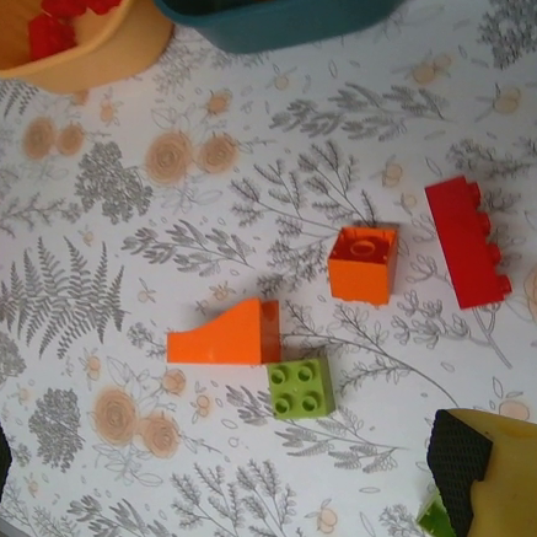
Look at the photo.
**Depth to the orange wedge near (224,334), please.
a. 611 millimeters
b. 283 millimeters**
b

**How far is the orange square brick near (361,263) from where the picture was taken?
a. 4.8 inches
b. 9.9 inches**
b

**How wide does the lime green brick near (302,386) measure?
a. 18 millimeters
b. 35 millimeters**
b

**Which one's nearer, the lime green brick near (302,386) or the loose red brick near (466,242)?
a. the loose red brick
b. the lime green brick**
a

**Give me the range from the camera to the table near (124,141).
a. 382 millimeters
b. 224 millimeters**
a

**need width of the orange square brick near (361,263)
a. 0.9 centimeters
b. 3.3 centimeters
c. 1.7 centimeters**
b

